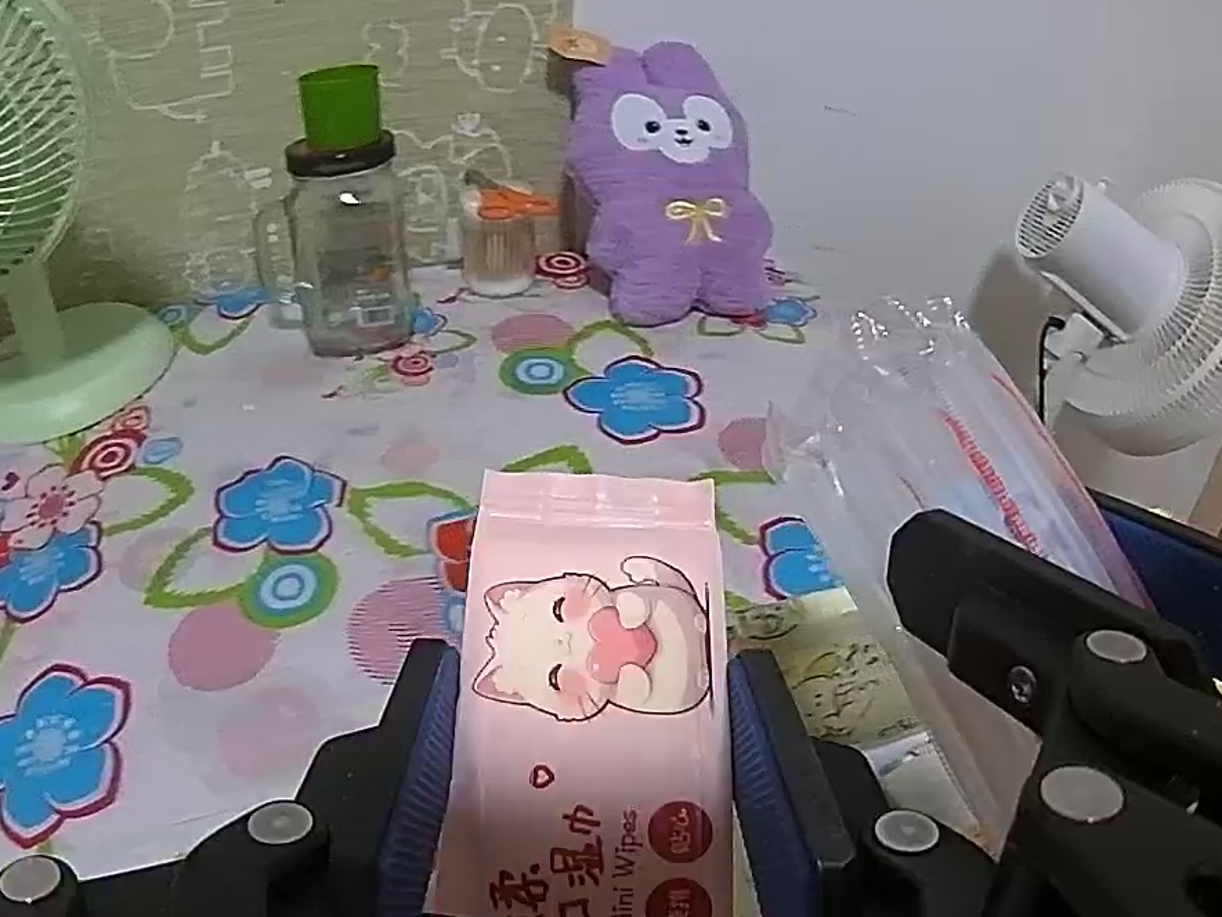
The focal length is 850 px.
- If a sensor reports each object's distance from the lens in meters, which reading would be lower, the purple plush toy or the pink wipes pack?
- the pink wipes pack
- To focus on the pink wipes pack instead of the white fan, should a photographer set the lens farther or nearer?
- nearer
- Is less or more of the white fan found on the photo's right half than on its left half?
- more
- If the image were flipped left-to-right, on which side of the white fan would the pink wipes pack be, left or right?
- right
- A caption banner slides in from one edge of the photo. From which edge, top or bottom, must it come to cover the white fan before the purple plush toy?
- bottom
